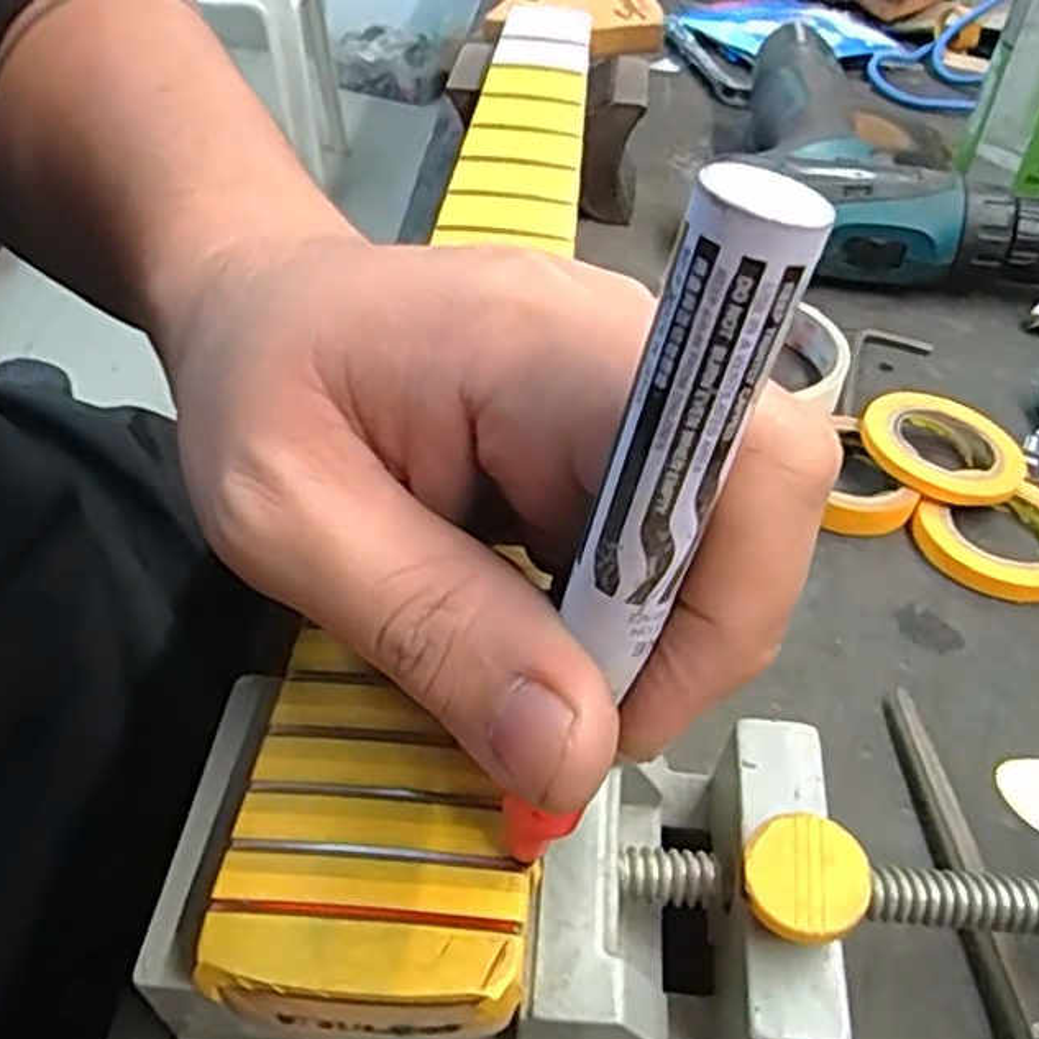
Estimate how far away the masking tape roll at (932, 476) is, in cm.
34.9
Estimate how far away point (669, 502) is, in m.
0.13
